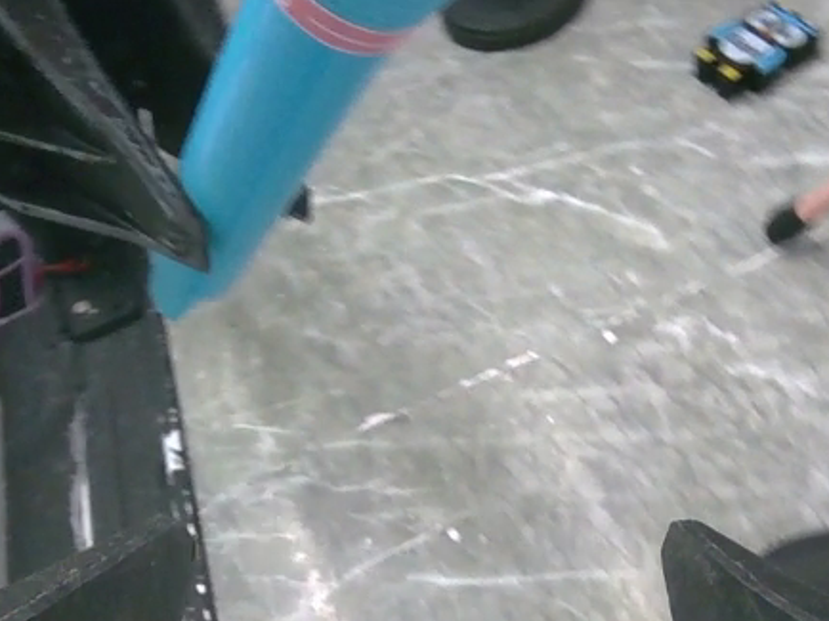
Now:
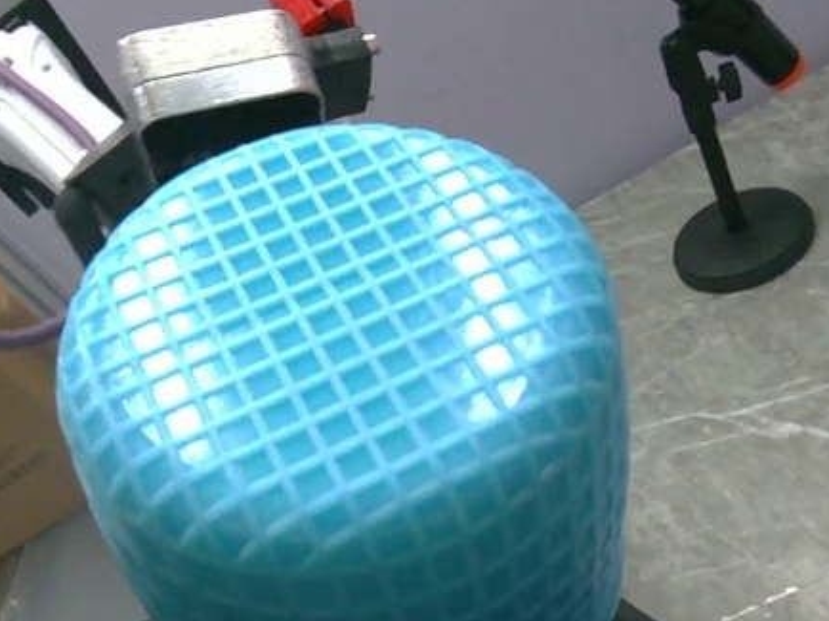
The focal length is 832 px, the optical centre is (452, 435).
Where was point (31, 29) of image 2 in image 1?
out of view
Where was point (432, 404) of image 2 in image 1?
out of view
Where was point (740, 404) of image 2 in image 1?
[496, 167]
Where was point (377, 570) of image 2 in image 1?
moved
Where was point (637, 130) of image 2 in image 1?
out of view
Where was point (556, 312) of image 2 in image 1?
moved
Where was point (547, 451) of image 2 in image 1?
moved
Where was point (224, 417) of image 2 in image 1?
out of view
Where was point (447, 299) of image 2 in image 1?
out of view
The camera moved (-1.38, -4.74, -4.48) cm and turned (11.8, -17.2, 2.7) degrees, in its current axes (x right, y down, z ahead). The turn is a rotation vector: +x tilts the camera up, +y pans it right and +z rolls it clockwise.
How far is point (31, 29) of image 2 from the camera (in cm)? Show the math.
Same point in image 1: out of view, so can't triangulate
Depth ≈ 42.0 cm
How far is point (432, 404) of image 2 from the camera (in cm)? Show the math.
Same point in image 1: out of view, so can't triangulate
Depth ≈ 6.0 cm
